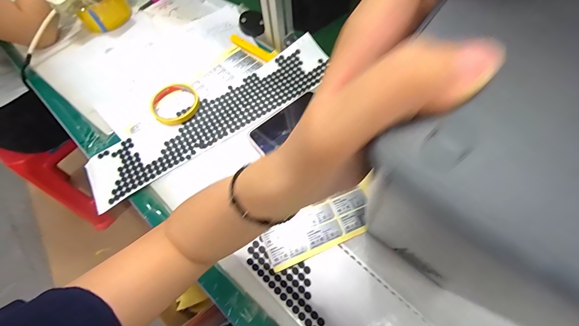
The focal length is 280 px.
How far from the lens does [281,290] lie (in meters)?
0.380

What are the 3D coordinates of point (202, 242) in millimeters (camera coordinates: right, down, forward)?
(-78, 72, 257)

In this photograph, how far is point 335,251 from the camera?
395 mm

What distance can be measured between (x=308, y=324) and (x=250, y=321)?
0.254 feet

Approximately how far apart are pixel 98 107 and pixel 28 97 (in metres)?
0.389

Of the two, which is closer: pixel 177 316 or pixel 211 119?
pixel 211 119

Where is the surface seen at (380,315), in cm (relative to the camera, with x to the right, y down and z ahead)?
(11.9, 19.8, 36.9)

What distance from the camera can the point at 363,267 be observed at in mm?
386

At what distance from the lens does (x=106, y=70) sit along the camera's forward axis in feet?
1.884

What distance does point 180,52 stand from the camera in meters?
0.602

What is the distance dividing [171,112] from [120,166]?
13.4 cm

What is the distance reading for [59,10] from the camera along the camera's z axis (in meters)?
0.595

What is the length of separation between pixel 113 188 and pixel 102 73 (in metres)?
0.257

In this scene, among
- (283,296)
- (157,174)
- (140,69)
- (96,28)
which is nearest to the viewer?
(283,296)

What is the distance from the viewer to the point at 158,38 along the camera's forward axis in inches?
24.40

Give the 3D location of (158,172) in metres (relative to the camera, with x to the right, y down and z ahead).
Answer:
(-0.219, 0.016, 0.476)

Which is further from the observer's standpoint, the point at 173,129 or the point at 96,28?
the point at 96,28

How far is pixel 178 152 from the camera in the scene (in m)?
0.496

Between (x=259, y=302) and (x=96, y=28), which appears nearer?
(x=259, y=302)

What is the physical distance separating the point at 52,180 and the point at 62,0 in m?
0.682

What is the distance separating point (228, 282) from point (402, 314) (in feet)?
0.765

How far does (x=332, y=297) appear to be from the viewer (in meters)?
0.382

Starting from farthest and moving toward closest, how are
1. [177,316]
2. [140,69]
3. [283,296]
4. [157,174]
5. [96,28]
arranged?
[177,316]
[96,28]
[140,69]
[157,174]
[283,296]
